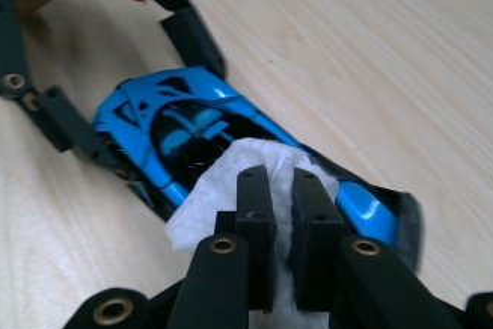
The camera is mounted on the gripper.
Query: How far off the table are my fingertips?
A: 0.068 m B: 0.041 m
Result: B
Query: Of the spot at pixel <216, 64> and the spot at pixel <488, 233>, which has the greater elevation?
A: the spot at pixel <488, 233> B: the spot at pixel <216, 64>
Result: B
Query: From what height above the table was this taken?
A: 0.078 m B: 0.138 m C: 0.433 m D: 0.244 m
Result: B
